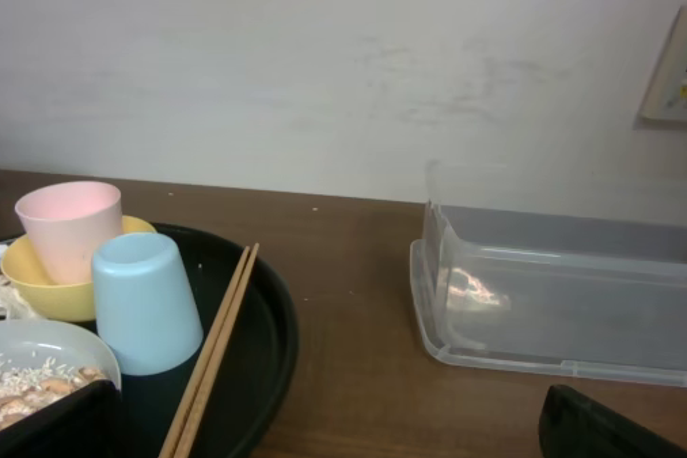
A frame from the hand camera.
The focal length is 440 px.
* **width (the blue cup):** 65 millimetres.
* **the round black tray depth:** 336 millimetres.
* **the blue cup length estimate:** 100 millimetres.
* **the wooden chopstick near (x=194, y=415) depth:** 279 millimetres.
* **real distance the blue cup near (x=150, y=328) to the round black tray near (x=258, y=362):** 84 millimetres.
